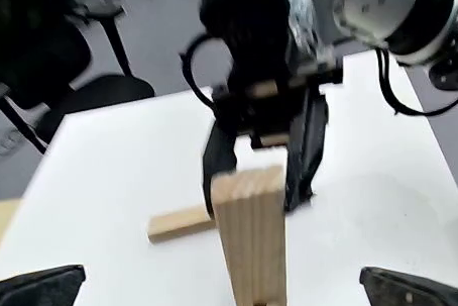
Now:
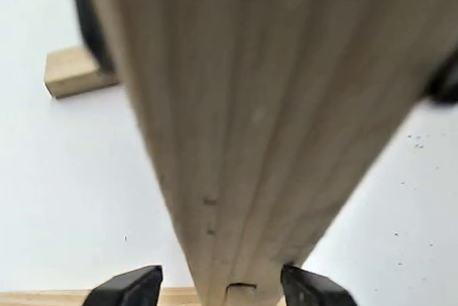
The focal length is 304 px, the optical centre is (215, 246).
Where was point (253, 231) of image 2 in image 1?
moved
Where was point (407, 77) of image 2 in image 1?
moved
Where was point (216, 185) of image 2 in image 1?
moved
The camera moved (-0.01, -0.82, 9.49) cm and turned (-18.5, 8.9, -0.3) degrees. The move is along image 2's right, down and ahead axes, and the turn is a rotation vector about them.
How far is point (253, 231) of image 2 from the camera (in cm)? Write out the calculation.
In image 1: it moved, so can't triangulate
Depth by eye ≈ 8.2 cm
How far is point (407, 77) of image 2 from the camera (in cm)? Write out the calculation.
In image 1: it moved, so can't triangulate
Depth by eye ≈ 4.9 cm
